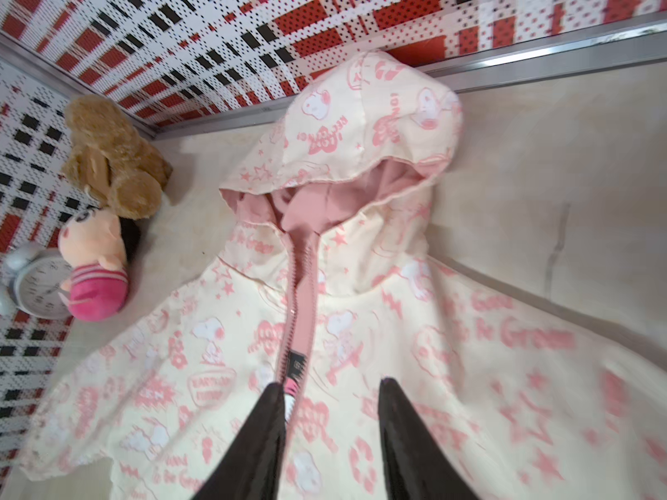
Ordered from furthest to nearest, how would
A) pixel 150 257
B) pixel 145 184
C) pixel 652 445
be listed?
pixel 150 257 → pixel 145 184 → pixel 652 445

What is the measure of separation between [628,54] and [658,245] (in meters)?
0.14

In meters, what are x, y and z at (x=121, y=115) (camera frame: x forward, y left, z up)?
(0.391, 0.302, 0.179)

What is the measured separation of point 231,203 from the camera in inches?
13.75

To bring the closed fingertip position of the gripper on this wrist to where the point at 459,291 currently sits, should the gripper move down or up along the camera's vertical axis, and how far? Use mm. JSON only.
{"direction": "up", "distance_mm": 22}

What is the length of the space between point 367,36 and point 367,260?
0.25 metres

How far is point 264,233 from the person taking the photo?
0.32 metres

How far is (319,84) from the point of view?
11.57 inches

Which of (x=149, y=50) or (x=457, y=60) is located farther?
(x=149, y=50)

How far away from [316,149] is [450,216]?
0.502 ft

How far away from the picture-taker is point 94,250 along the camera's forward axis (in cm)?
43.9

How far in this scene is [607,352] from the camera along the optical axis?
155 mm

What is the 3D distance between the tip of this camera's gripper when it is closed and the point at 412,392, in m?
0.12

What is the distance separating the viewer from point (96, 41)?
1.434ft

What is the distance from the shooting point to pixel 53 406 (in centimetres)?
45.0

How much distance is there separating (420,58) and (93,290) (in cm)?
55.1

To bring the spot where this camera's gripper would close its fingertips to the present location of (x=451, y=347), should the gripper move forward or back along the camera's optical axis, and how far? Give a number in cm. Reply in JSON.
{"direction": "forward", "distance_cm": 9.2}

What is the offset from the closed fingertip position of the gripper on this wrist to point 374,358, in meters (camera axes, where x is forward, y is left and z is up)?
(0.117, -0.032, -0.027)

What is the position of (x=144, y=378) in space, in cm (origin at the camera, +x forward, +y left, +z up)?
(35.1, 23.9, -15.1)

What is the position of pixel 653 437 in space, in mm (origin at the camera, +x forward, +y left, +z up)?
(136, -151, -83)

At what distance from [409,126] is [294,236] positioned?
143mm

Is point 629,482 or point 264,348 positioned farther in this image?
point 264,348

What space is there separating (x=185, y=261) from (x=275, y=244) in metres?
0.20

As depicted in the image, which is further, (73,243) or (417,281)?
(73,243)

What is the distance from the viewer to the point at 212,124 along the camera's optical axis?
525 millimetres

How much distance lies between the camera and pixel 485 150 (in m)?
0.23

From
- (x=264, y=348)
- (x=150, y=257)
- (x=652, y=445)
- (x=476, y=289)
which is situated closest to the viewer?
(x=652, y=445)
